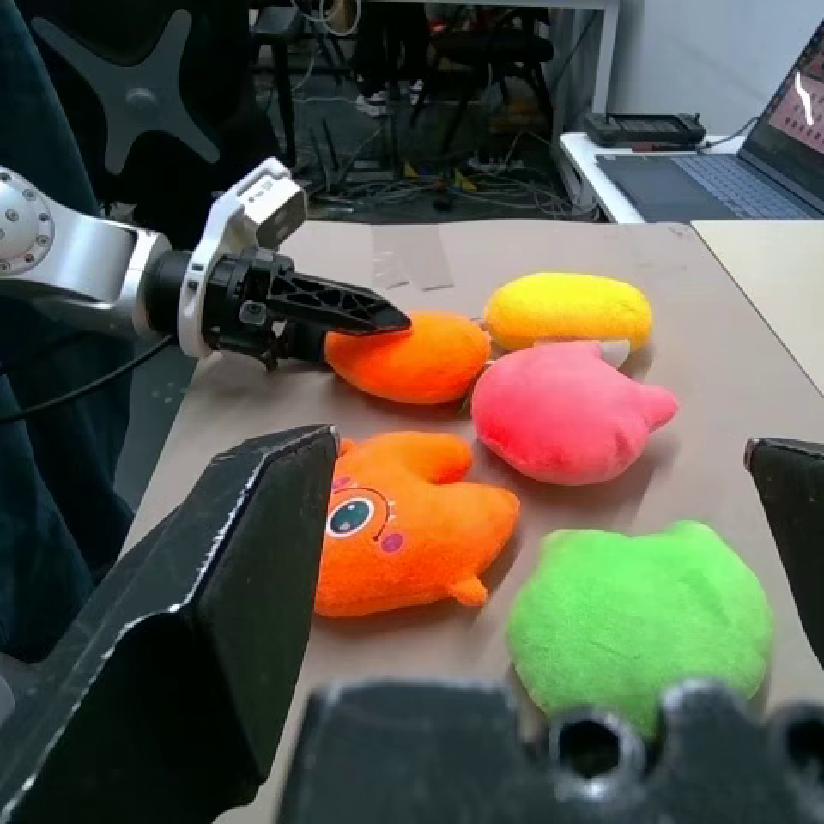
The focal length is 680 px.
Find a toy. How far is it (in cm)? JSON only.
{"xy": [411, 357], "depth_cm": 36.9}
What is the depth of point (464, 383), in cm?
37.9
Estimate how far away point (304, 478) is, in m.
0.087
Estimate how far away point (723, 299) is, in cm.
53.7
